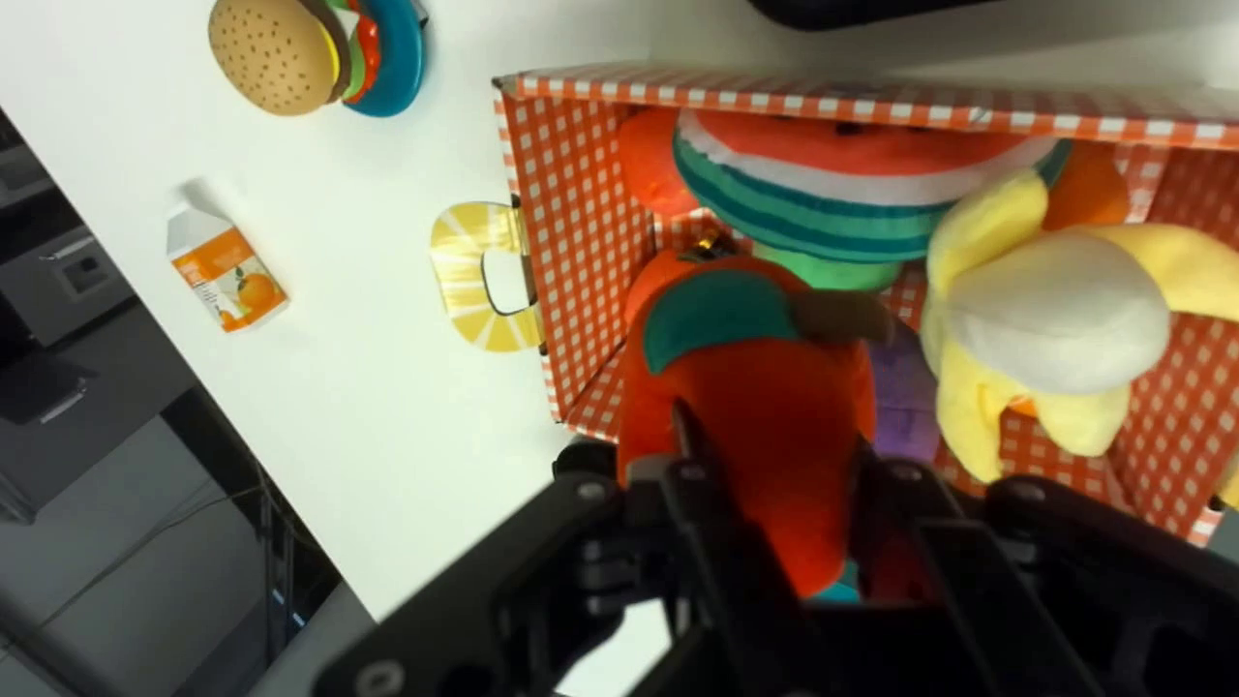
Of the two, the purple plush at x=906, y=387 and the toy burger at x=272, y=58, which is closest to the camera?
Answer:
Should be the purple plush.
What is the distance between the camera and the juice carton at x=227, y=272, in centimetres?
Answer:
Roughly 56.1 cm from the viewpoint.
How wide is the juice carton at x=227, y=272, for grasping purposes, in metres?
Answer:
It measures about 0.055 m.
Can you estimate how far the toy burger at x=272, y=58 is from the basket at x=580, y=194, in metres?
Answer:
Roughly 0.172 m.
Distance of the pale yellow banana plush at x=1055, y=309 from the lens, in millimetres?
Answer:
The pale yellow banana plush at x=1055, y=309 sits about 198 mm away.
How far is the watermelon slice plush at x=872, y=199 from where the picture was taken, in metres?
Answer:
About 0.243 m.
